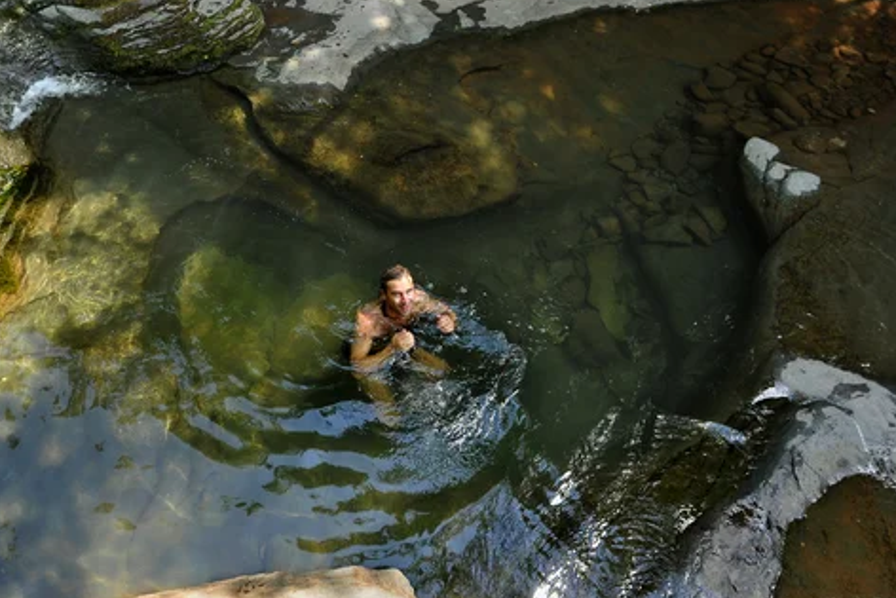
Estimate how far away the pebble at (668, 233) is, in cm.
534.0
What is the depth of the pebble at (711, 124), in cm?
599.6
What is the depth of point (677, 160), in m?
5.789
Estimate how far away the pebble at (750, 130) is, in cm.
592.6
